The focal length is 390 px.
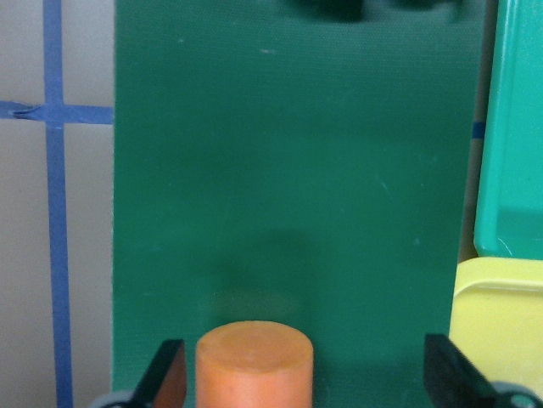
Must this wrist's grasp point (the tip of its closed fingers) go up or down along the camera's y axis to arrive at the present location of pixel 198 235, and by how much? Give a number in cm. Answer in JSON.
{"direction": "up", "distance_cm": 4.5}

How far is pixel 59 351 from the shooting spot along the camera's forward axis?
241mm

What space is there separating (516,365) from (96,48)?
323mm

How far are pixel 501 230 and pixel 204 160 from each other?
0.191 metres

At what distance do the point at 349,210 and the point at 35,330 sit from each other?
0.205m

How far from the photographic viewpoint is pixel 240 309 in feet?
0.557

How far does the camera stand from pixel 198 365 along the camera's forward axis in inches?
5.99

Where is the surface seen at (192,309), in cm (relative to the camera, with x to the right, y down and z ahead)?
(-3.5, 4.5, 16.9)

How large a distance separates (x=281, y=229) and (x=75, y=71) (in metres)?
0.154

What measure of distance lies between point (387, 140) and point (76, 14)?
18.4cm

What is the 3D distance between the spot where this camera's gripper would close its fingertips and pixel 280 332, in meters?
0.010

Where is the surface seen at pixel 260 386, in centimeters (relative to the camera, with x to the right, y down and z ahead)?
(-0.5, 6.4, 14.0)

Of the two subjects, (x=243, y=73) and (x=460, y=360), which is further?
(x=243, y=73)

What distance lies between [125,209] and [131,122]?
35mm

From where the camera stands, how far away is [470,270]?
216 millimetres

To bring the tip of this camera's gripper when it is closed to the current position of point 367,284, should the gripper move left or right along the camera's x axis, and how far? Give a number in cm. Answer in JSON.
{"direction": "right", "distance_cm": 2.9}

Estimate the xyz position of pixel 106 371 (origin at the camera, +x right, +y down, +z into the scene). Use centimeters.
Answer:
(-10.4, 10.4, 24.6)

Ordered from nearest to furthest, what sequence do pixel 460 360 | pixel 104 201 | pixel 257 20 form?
1. pixel 460 360
2. pixel 257 20
3. pixel 104 201

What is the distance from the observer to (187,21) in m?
0.155

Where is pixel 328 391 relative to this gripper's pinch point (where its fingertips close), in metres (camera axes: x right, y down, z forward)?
(0.013, 0.026, 0.016)

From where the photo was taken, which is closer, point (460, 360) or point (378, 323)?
point (460, 360)

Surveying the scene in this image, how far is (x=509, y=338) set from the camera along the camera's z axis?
0.827ft

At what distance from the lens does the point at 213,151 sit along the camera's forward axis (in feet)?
0.530

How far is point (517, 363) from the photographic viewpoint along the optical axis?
254mm

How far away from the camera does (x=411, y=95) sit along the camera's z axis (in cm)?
16.3

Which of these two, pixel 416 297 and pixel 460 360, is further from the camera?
pixel 416 297

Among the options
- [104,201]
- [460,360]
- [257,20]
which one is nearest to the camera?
[460,360]
